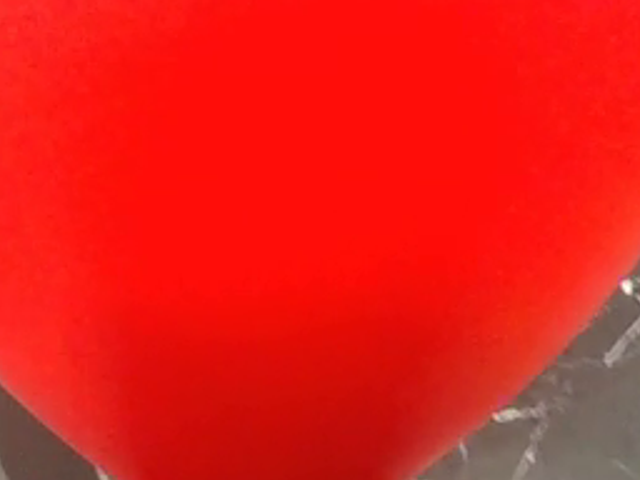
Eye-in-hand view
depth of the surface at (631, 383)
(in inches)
17 in
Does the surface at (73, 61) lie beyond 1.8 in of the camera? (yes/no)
yes
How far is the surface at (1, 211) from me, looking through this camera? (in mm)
76 mm
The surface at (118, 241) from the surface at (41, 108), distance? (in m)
0.01 m
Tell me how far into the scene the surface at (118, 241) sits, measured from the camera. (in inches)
3 in
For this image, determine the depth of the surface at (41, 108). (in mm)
71 mm
